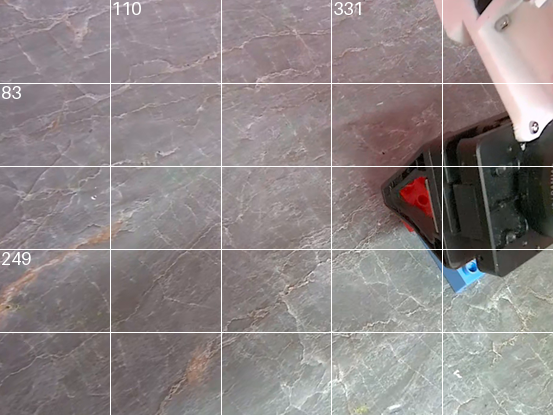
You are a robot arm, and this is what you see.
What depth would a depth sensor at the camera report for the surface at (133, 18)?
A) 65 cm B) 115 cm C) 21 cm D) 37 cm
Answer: D) 37 cm
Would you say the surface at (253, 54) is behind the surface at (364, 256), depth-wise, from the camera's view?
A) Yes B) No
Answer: A) Yes
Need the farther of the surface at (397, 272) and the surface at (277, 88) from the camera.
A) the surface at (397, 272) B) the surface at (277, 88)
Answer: B) the surface at (277, 88)
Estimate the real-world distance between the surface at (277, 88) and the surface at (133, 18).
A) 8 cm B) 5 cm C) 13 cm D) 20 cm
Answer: C) 13 cm
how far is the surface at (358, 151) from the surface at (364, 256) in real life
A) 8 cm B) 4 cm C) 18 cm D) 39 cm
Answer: A) 8 cm
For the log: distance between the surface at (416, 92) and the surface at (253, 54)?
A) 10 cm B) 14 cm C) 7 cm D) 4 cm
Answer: B) 14 cm
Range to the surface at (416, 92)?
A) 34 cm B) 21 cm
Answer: A) 34 cm
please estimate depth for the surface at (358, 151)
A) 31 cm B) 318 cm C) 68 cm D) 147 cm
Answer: A) 31 cm
